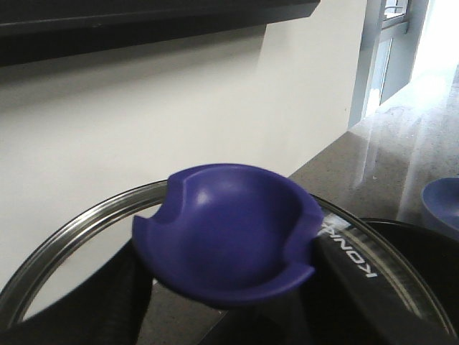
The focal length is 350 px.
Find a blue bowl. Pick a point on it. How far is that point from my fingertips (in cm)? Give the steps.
Where the fingertips would meet: pixel (228, 258), depth ≈ 11.6 cm
Blue bowl: pixel (232, 231), depth ≈ 12.1 cm
Ahead = object depth - fingertip depth = 12.1 - 11.6 = 0.5 cm
Right of the fingertips ≈ 0.1 cm
Down from the fingertips ≈ -0.8 cm
Total distance = √(ahead² + right² + down²) = √(0.5² + 0.1² + (-0.8)²) = 0.9 cm
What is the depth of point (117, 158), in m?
0.351
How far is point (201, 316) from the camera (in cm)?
40.7
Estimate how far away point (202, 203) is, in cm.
12.9
